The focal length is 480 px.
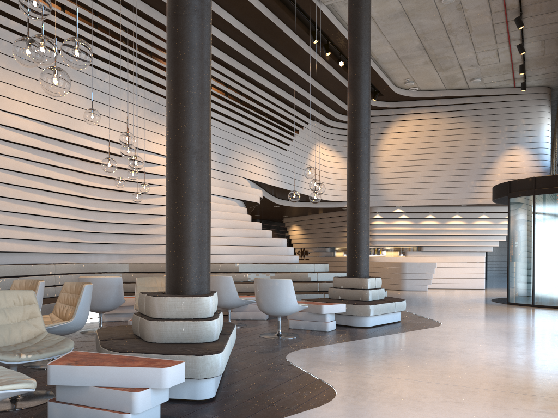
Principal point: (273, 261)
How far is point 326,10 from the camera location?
32.0 feet

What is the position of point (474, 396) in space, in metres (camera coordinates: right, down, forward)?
(1.48, 1.00, 3.53)

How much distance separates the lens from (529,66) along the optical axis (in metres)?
12.7

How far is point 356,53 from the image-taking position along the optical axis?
7.76m

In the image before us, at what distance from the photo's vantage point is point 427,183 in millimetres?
15052

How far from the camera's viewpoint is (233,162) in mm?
10740

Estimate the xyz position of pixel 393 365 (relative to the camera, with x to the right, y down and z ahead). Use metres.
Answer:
(1.13, 0.99, 4.55)

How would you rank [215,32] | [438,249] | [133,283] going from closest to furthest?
[133,283] → [215,32] → [438,249]

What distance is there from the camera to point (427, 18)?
33.6 ft

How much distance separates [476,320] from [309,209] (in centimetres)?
923

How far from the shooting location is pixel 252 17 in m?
9.47

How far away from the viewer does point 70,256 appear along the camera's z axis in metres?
8.06

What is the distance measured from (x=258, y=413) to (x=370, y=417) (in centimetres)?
72

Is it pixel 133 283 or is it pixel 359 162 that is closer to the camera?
pixel 359 162

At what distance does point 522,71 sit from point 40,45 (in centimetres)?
1287

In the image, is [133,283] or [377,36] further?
[377,36]

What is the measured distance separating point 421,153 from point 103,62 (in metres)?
10.5

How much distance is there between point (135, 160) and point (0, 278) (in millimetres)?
2807

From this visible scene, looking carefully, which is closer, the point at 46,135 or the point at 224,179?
the point at 46,135

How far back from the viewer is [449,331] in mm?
6686

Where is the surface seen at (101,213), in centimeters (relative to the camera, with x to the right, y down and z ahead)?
(-294, -81, 822)

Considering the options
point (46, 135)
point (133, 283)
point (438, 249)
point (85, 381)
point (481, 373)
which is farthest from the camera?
point (438, 249)

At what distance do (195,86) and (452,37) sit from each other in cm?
943
